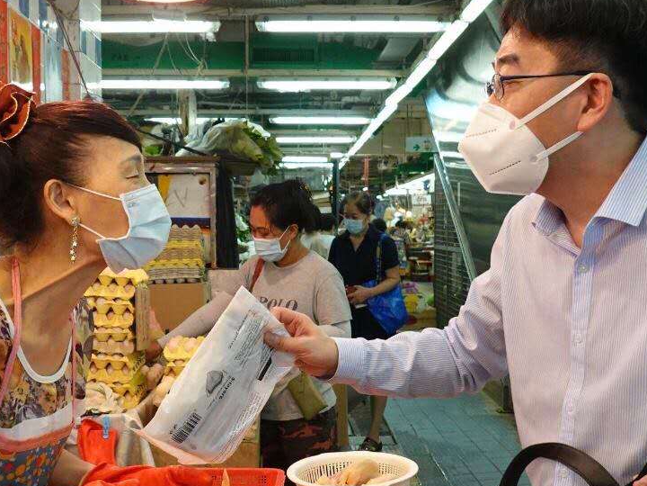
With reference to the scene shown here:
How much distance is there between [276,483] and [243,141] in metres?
4.96

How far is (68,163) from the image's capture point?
2.02m

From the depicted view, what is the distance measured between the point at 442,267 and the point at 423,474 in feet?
20.2

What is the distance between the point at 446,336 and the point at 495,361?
0.49ft

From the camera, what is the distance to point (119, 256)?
210 centimetres

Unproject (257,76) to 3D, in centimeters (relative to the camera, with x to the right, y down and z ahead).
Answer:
(-110, -275, 1249)

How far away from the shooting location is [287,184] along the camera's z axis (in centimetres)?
460

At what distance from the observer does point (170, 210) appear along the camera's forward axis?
20.7 feet

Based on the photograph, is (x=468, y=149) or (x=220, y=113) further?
(x=220, y=113)

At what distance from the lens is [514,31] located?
180 centimetres

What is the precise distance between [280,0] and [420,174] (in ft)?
27.5

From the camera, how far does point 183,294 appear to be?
5577mm

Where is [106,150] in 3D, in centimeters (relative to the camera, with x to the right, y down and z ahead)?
(-60, -26, 207)

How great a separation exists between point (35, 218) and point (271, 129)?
717 inches

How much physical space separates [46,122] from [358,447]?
220 inches

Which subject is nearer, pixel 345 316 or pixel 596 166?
pixel 596 166

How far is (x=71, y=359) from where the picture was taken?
2.03 meters

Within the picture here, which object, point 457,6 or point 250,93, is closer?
point 457,6

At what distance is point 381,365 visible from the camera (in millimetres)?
2101

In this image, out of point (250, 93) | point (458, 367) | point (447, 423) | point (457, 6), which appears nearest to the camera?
point (458, 367)

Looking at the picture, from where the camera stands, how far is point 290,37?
14.5 metres

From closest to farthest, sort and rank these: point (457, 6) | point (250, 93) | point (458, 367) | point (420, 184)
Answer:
point (458, 367)
point (457, 6)
point (250, 93)
point (420, 184)

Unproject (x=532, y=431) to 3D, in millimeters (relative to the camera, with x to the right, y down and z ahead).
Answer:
(478, 431, 1799)
